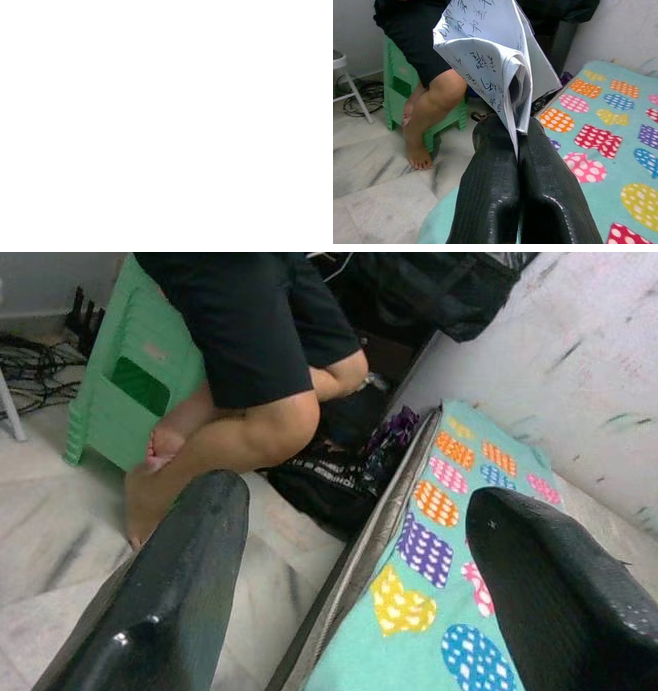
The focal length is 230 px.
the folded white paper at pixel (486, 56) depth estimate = 8.6 cm
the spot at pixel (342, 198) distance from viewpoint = 86.3 cm
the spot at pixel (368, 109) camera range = 127.6 cm
